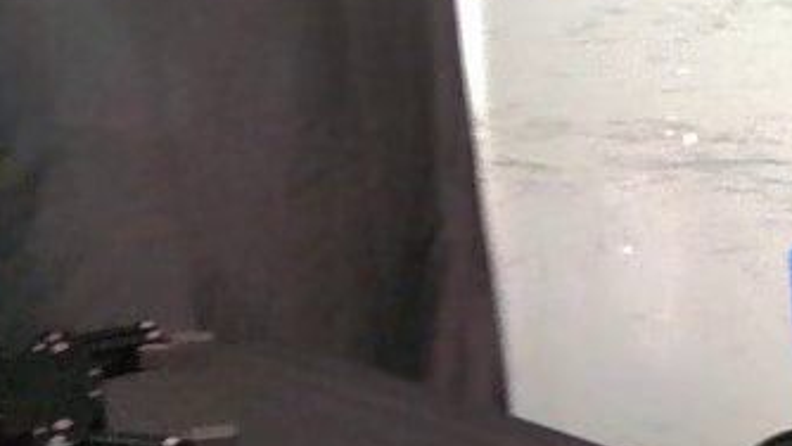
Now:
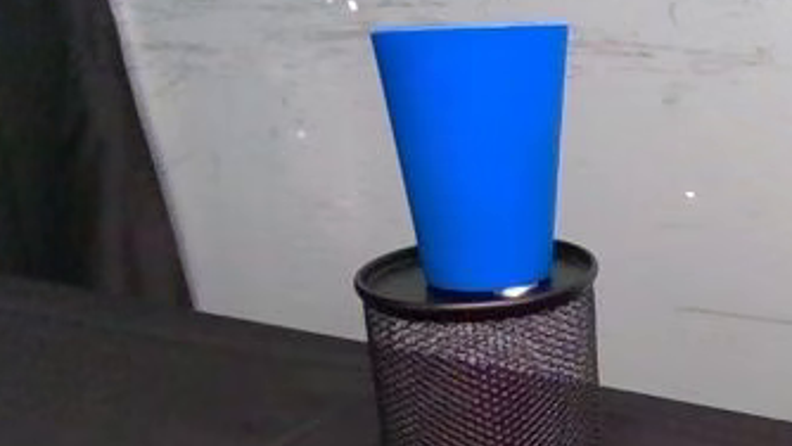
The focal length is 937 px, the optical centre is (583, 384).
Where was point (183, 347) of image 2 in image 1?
out of view
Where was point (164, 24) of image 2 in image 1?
[515, 145]
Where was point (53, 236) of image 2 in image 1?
[404, 327]
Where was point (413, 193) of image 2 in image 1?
out of view
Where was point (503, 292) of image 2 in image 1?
out of view
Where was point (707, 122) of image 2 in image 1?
out of view
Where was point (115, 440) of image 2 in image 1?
out of view
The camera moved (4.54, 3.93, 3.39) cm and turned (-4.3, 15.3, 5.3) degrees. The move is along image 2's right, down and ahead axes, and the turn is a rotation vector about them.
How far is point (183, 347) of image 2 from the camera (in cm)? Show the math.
Same point in image 1: out of view, so can't triangulate
Estimated depth ≈ 55.3 cm
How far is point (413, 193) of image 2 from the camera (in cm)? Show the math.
Same point in image 1: out of view, so can't triangulate
Estimated depth ≈ 30.2 cm
